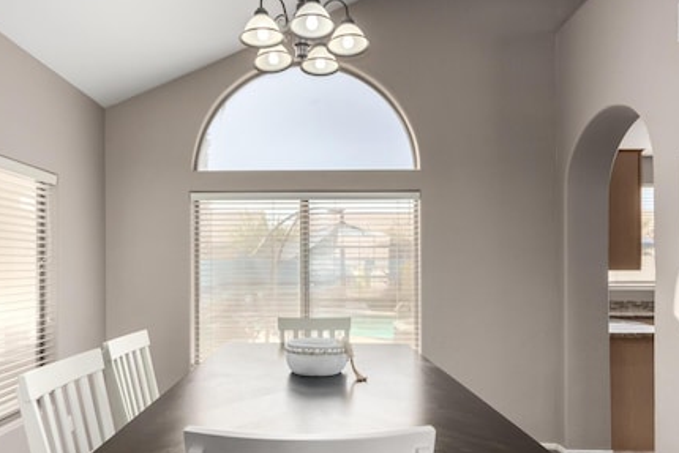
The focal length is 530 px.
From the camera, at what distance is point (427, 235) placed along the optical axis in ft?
12.6

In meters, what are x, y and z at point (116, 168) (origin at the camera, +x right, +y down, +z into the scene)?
(-1.65, -0.43, 3.85)

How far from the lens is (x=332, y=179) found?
3849 mm

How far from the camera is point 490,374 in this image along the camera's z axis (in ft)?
12.4

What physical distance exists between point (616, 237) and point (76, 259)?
4.21 m

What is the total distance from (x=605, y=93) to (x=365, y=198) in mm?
1599

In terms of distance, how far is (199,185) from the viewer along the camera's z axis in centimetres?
384

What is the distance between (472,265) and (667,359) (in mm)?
1409

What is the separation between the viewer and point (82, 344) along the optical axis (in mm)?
3407

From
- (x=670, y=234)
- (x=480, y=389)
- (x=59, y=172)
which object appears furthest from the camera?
(x=480, y=389)

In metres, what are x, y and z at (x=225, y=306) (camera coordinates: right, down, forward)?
(-0.86, 0.60, 3.85)

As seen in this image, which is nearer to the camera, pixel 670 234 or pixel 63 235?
pixel 670 234

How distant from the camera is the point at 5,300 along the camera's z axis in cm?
261

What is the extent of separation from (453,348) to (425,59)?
6.85 feet

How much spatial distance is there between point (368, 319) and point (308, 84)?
5.90 feet

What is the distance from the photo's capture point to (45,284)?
3045 mm

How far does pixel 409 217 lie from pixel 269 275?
112 centimetres

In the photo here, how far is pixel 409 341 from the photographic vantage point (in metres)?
3.86

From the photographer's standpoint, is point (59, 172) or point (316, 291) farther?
point (316, 291)

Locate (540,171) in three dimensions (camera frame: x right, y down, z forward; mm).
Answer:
(1420, -380, 3886)

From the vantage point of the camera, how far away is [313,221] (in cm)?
388

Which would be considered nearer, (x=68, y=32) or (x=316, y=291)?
(x=68, y=32)

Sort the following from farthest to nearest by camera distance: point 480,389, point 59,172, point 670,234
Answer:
point 480,389 > point 59,172 > point 670,234
